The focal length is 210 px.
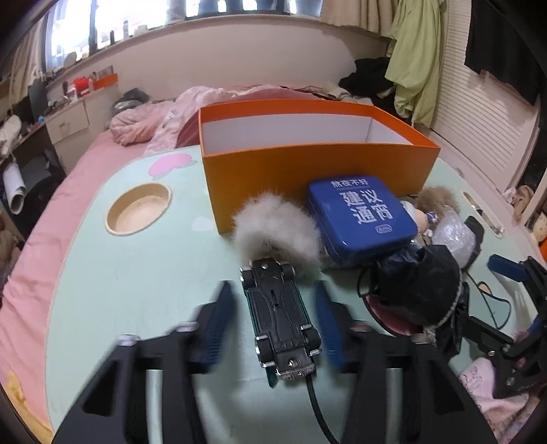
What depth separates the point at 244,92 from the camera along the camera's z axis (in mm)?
568

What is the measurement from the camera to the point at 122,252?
0.143m

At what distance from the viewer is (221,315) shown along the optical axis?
96mm

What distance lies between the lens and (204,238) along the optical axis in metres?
0.157

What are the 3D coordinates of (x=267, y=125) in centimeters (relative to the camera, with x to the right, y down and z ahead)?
(-0.7, -12.5, 22.4)

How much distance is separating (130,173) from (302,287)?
254 mm

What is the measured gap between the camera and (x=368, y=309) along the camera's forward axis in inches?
4.79

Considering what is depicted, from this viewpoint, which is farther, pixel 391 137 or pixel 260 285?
pixel 391 137

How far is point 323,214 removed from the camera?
0.123 meters

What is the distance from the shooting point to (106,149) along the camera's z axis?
0.691m

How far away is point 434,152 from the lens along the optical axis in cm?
16.2

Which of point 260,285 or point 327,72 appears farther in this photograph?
point 327,72

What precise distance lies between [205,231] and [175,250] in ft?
0.094

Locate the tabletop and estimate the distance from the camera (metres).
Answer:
(137, 283), 0.126 metres

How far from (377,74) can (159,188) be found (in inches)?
51.73

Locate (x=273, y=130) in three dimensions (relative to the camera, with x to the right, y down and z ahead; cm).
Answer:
(0.0, -12.1, 23.0)

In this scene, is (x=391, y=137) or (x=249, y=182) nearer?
(x=249, y=182)

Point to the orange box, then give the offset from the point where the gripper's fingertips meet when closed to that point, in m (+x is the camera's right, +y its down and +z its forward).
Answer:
[308, 171], offset (0.024, -0.077, 0.009)

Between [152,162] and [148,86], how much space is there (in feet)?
4.185

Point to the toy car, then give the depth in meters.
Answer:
[280, 318], 0.097 meters
